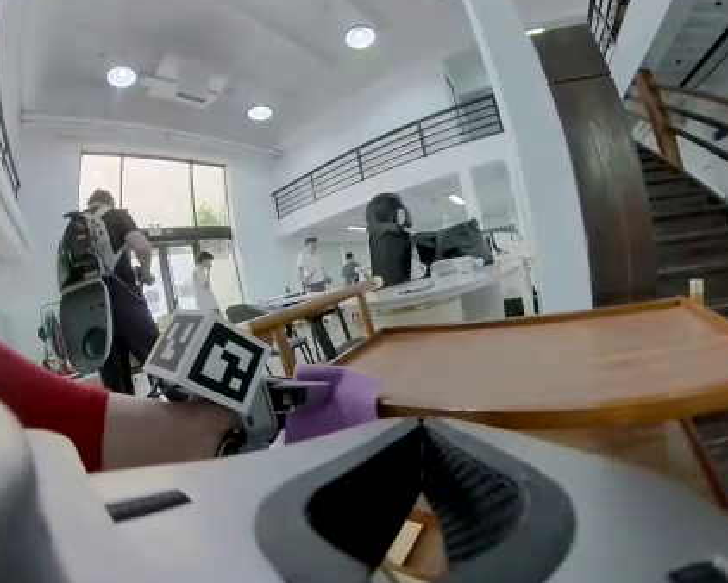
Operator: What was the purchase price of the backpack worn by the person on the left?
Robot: The price of the backpack cannot be determined from the photo.
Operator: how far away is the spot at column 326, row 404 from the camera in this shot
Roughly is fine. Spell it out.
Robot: Twelve inches.
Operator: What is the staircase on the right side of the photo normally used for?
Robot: A staircase is normally used for walking between different levels of a building.
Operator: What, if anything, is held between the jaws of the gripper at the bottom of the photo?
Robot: Nothing visible.
